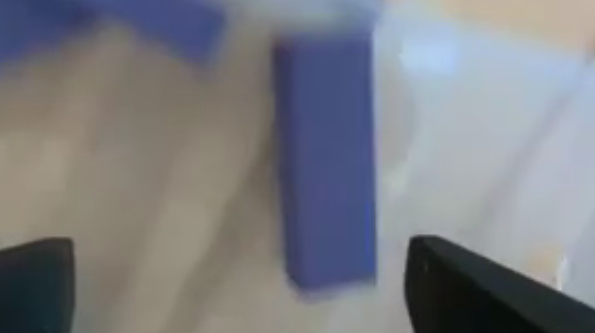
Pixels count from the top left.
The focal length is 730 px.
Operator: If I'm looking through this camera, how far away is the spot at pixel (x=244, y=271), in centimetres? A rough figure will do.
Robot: 23cm
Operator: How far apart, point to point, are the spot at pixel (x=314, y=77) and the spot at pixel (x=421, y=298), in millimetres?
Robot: 109mm
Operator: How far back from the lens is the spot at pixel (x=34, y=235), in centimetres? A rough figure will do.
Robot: 20cm
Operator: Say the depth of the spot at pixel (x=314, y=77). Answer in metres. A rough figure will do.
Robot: 0.20m
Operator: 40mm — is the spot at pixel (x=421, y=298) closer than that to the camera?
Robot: no
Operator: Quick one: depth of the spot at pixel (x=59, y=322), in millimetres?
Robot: 92mm
